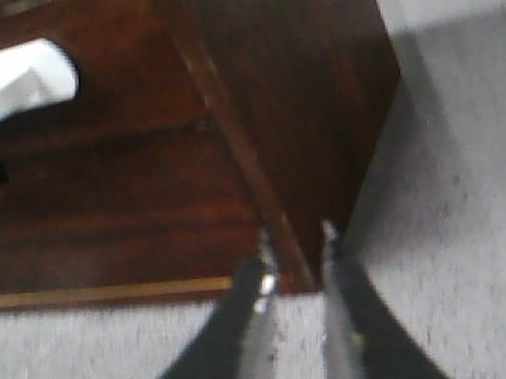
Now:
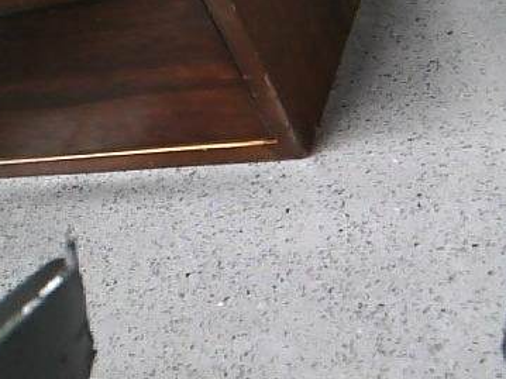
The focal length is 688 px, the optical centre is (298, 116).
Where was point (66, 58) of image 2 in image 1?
[106, 195]
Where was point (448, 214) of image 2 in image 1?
[457, 349]
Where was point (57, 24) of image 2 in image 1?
[101, 164]
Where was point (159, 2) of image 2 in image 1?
[194, 144]
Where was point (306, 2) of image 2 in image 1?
[324, 149]
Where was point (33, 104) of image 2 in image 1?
[69, 240]
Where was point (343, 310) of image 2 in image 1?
out of view
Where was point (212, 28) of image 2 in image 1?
[239, 168]
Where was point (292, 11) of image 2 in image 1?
[311, 157]
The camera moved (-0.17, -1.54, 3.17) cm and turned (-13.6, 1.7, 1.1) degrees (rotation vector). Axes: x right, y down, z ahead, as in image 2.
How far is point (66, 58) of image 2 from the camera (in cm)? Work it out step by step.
Match in image 1: (106, 195)
Lens distortion: small
Corrected for the turn = (106, 195) rotated by (13.6, -1.7, -1.1) degrees = (84, 35)
Parallax in y = 35 − 58 = -23 px
Pixels from centre = 35 − 116 = -81 px
Depth = (focal length × move down − pixels from centre × move ahead) ÷ parallax = (688 × (-1.54) − (-81) × 3.17) ÷ (-23) = (-1059.52 − (-256.77)) ÷ (-23) = -802.75 ÷ (-23) = 34.9 cm
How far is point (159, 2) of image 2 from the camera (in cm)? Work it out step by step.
Match in image 1: (194, 144)
Lens distortion: small
Corrected for the turn = (194, 144) rotated by (13.6, -1.7, -1.1) degrees = (170, -19)
Parallax in y = -19 − 2 = -21 px
Pixels from centre = -19 − 116 = -135 px
Depth = (focal length × move down − pixels from centre × move ahead) ÷ parallax = (688 × (-1.54) − (-135) × 3.17) ÷ (-21) = (-1059.52 − (-427.95)) ÷ (-21) = -631.57 ÷ (-21) = 30.1 cm
